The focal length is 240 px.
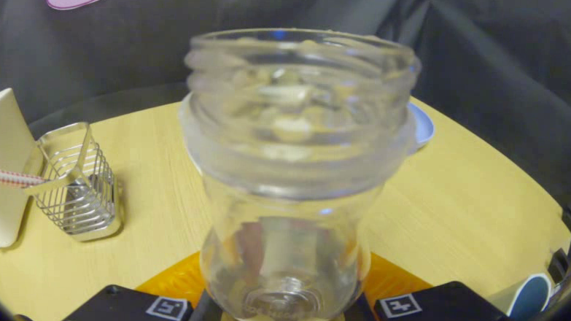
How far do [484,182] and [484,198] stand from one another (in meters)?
0.045

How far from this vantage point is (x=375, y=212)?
247mm

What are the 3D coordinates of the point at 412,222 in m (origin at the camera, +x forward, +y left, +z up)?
(0.232, -0.140, -0.080)

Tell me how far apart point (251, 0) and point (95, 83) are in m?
0.448

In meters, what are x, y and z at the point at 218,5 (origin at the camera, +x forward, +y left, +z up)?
(0.434, 0.160, 0.417)

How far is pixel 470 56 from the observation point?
2.026 feet

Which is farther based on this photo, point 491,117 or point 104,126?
point 491,117

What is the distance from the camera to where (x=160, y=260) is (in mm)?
176

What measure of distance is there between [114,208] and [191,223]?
0.268 ft

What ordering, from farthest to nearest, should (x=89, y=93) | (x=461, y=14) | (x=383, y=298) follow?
1. (x=461, y=14)
2. (x=89, y=93)
3. (x=383, y=298)

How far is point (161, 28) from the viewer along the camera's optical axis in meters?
0.413

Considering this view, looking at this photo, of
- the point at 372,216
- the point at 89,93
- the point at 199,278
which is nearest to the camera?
the point at 199,278

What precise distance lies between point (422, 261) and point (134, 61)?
66.5cm

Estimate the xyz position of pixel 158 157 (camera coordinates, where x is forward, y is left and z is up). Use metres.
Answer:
(0.287, 0.168, 0.004)

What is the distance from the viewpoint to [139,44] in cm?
41.1

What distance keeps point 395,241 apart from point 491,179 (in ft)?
0.773

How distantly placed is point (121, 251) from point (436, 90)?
3.587 ft

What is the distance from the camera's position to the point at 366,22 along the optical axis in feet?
2.052

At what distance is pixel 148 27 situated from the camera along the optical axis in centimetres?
39.5

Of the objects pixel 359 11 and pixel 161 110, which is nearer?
pixel 161 110

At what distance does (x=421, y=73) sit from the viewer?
828 millimetres

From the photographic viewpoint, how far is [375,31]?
0.659 metres

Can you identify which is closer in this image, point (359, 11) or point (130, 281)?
point (130, 281)
